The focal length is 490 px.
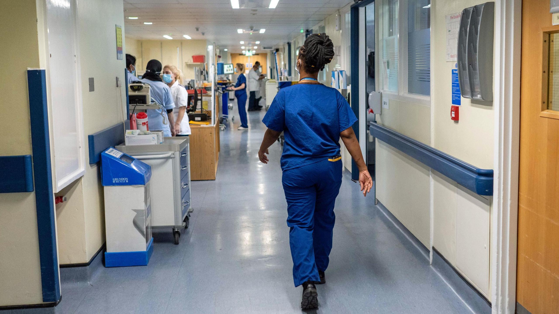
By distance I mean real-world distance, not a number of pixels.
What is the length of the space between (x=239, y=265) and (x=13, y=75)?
1829 millimetres

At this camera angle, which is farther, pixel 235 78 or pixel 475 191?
pixel 235 78

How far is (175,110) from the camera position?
19.4 feet

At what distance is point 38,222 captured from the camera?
2.57 metres

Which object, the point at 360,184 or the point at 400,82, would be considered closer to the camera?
the point at 360,184

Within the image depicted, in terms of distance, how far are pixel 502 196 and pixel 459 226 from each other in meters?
0.55

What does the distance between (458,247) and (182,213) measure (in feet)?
6.82

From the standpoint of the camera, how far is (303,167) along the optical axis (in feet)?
8.69

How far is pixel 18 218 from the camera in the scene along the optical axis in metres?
2.58

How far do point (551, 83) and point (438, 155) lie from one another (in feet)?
3.31

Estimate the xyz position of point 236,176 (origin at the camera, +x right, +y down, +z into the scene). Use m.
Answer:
(-0.57, 0.26, 6.52)

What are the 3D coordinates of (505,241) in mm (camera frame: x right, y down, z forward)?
(1082, 404, 2357)

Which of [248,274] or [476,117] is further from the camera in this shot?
[248,274]

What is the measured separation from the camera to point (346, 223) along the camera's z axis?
435 cm

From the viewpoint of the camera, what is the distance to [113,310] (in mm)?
2766

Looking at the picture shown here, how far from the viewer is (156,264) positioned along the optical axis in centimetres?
347

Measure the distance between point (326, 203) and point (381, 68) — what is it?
90.8 inches

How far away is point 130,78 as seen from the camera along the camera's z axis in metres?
5.36

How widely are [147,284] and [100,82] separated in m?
1.44

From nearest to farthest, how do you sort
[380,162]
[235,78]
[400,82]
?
[400,82]
[380,162]
[235,78]

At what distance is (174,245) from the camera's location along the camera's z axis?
3855 mm

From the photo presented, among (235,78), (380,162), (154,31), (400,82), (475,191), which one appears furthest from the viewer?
(235,78)

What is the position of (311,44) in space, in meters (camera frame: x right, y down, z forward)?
(0.18, -0.61, 2.69)
